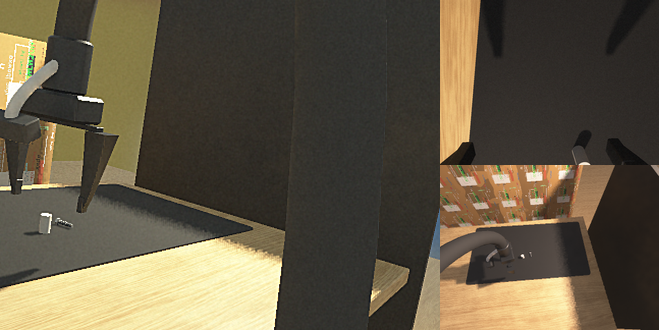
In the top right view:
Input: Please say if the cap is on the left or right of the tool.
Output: right
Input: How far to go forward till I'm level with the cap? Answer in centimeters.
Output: 4.1
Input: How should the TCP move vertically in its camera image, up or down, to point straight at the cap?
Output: down
